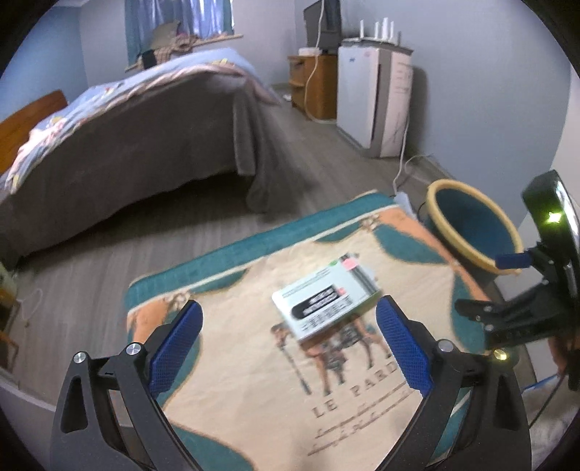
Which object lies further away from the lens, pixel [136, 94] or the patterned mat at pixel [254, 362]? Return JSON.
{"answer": "pixel [136, 94]"}
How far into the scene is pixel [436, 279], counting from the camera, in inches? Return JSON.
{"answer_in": 10.9}
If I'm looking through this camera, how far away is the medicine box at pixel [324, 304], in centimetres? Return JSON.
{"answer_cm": 25.7}
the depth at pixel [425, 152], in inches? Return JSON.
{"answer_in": 35.5}
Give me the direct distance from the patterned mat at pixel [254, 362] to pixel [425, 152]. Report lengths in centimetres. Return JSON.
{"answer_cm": 113.5}
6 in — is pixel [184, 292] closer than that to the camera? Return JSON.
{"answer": false}
